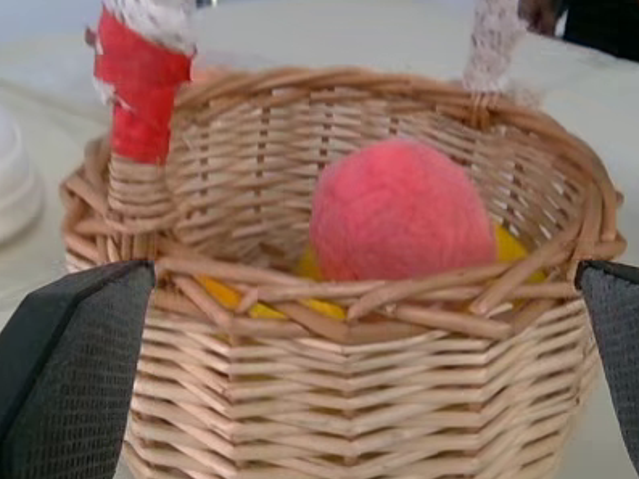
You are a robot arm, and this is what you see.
[request] Give the depth of the basket at pixel (358, 444) relative to the camera. (Unit: cm)
[reply] 16.9cm
[request] Distance, the basket at pixel (358, 444) to the spot at (335, 478) in cm?
[reply] 1.4cm
[request] How much distance separates the camera from the spot at (200, 298) in cm?
[reply] 15.6cm
